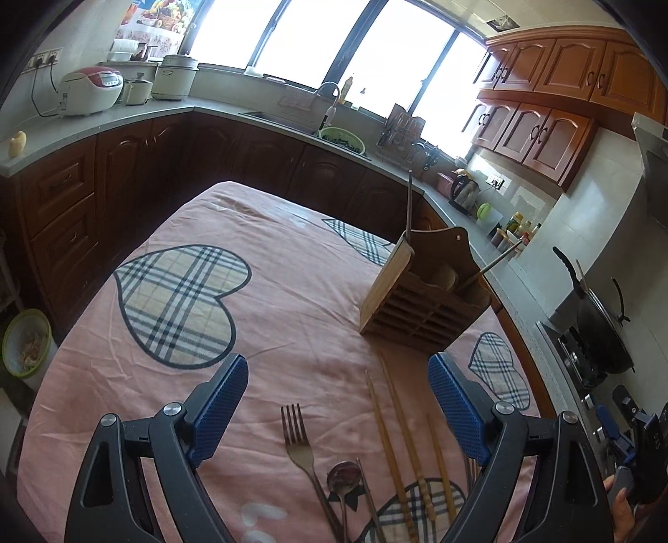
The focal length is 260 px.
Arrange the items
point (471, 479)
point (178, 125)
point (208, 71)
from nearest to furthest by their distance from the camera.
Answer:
point (471, 479) → point (178, 125) → point (208, 71)

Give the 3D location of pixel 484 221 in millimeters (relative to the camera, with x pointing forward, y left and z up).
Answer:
(1435, -949, 328)

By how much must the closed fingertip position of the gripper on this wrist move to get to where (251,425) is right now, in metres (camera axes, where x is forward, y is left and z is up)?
(0.064, 0.066, -0.094)

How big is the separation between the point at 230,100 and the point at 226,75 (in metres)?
0.197

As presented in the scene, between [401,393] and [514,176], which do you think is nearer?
[401,393]

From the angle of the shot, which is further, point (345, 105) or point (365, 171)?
point (345, 105)

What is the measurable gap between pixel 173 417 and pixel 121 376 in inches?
6.66

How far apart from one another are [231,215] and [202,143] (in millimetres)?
961

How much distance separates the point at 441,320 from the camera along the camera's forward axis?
333 mm

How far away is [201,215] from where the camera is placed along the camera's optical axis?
1.334ft

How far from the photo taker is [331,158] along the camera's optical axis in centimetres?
118.6

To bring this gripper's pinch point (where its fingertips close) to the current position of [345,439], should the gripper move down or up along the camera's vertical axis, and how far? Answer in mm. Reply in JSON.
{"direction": "down", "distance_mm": 121}

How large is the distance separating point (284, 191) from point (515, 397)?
48.76 inches

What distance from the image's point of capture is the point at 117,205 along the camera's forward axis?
0.754 metres

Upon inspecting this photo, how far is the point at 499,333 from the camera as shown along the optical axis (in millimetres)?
517

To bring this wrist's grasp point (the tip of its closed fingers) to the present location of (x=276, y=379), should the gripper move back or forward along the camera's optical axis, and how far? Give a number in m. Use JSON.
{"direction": "forward", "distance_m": 0.114}

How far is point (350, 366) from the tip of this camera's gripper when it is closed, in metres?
0.184

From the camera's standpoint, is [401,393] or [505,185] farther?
[505,185]

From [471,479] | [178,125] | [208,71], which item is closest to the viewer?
[471,479]

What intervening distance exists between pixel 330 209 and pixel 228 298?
1.097 metres

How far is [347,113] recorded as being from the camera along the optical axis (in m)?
1.559

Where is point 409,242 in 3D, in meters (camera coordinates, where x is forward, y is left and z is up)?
(0.325, -0.099, 0.040)

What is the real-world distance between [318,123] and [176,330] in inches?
66.30

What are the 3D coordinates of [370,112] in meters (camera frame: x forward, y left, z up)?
(1.593, -0.277, 1.116)

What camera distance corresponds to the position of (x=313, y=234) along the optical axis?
20.10 inches

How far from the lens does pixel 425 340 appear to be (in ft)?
1.174

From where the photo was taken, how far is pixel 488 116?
1.376 meters
